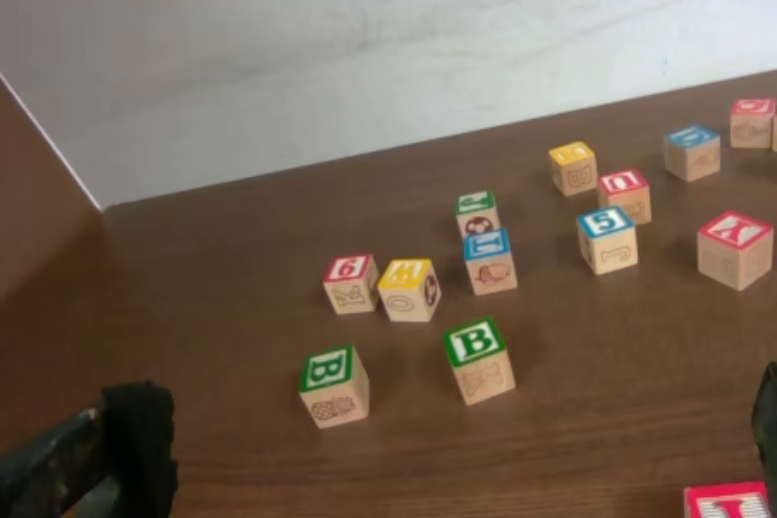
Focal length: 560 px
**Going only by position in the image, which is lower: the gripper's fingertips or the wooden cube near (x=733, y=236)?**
The gripper's fingertips are lower in the image.

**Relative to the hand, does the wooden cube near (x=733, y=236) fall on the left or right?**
Looks like right.

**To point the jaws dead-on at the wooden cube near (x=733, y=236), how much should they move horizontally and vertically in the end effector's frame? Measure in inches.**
You'd move 6.6 inches to the right and 3.3 inches down.

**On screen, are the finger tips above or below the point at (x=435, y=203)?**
The finger tips appear below the point at (x=435, y=203) in the frame.

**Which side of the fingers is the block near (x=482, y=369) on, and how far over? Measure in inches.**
Probably 0.8 inches to the right.

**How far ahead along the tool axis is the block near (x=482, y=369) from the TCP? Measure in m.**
About 0.158 metres.

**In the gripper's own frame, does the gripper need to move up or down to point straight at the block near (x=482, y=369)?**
To aim directly at the block near (x=482, y=369), the end effector must shift, in its own frame, down.

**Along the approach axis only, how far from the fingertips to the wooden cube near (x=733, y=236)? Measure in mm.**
The wooden cube near (x=733, y=236) is 214 millimetres ahead.

